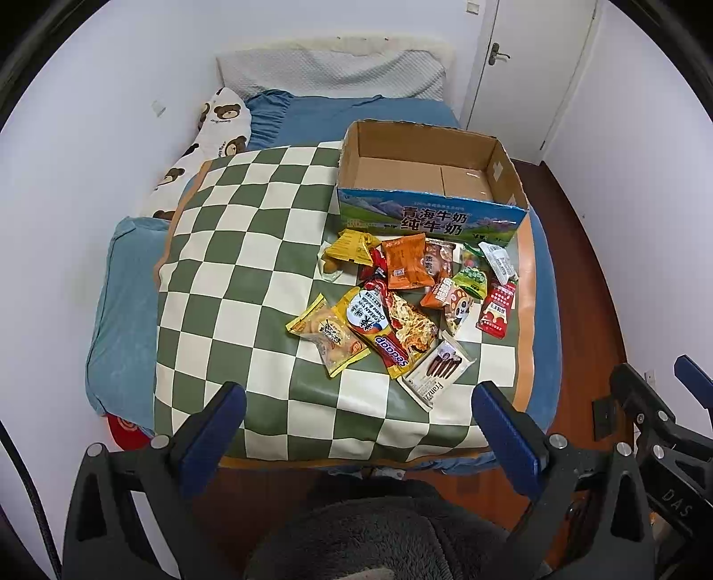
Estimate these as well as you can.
Prompt: Work out whether the point at x=240, y=208 or the point at x=330, y=436 is the more distant one.
Response: The point at x=240, y=208

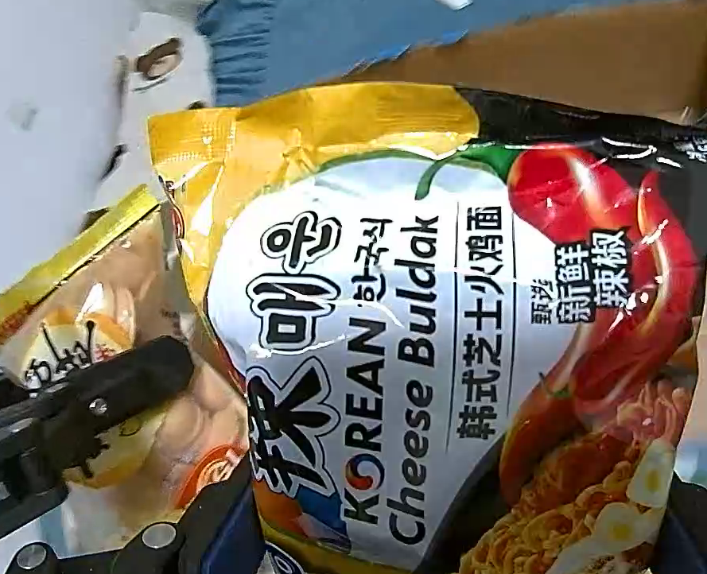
Prompt: Work out whether the point at x=561, y=491 or the point at x=704, y=36 is the more distant one.
Response: The point at x=704, y=36

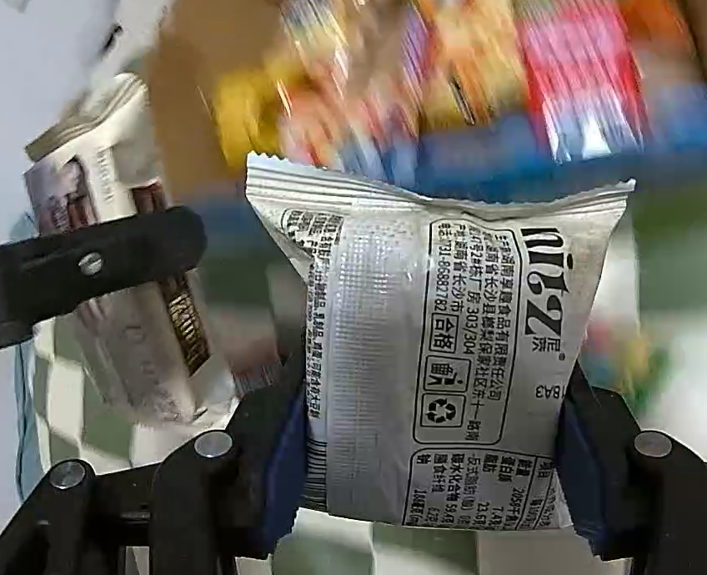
Prompt: Work out whether the point at x=23, y=51 or the point at x=618, y=140 is the more distant one.
Response: The point at x=23, y=51

